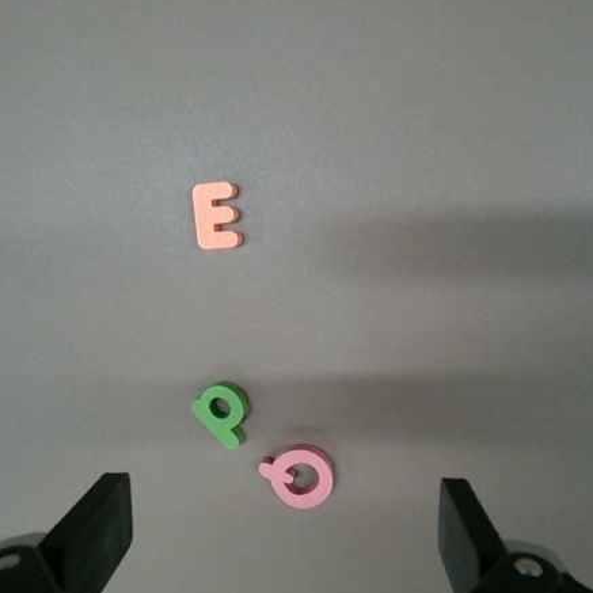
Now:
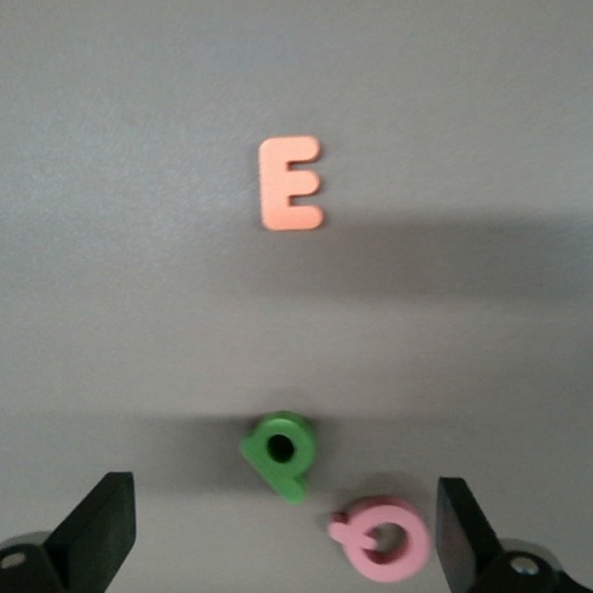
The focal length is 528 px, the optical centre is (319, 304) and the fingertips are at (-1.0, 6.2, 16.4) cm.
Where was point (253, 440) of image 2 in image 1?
[200, 402]
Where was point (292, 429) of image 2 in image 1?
[228, 393]
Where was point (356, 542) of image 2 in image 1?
[279, 478]
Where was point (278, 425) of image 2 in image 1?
[218, 390]
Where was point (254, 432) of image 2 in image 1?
[200, 396]
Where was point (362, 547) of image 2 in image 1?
[284, 482]
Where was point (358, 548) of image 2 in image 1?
[281, 483]
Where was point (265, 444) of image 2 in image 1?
[208, 404]
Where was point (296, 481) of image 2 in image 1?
[233, 431]
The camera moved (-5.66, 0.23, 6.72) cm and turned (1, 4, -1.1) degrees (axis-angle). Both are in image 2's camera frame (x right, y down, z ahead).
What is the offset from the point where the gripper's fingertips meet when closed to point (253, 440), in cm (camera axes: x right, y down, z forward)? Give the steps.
Same point in image 1: (200, 402)
Lens distortion: small
Corrected for the turn = (200, 402) rotated by (-1, -4, 1.1) degrees = (158, 411)
Disparity in x = 158 - 253 = -95 px
Pixels from centre = 158 - 319 = -161 px
Depth = (focal length · move right - pixels from centre · move ahead) / disparity = (528 · (-5.66) - (-161) · 6.72) / (-95) = (-2988.48 - (-1081.92)) / (-95) = -1906.56 / (-95) = 20.1 cm
Right of the camera = (x - centre x) · depth / focal length = (253 - 319) · 20.1 / 528 = -2.5 cm
Down from the camera = (y - centre y) · depth / focal length = (440 - 304) · 20.1 / 528 = 5.2 cm
Offset = (right, down, depth) - fingertips = (-2.5, 5.2, 20.1) - (-1.0, 6.2, 16.4) = (-1.5, -1.0, 3.7) cm
Between the fingers? no
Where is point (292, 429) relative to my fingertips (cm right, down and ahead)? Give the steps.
Same point in image 1: (228, 393)
Lens distortion: small
Corrected for the turn = (228, 393) rotated by (-1, -4, 1.1) degrees = (187, 402)
Disparity in x = 187 - 292 = -105 px
Pixels from centre = 187 - 319 = -132 px
Depth = (focal length · move right - pixels from centre · move ahead) / disparity = (528 · (-5.66) - (-132) · 6.72) / (-105) = (-2988.48 - (-887.04)) / (-105) = -2101.44 / (-105) = 20.0 cm
Right of the camera = (x - centre x) · depth / focal length = (292 - 319) · 20.0 / 528 = -1.0 cm
Down from the camera = (y - centre y) · depth / focal length = (429 - 304) · 20.0 / 528 = 4.7 cm
Offset = (right, down, depth) - fingertips = (-1.0, 4.7, 20.0) - (-1.0, 6.2, 16.4) = (0.0, -1.5, 3.6) cm
Between the fingers? no
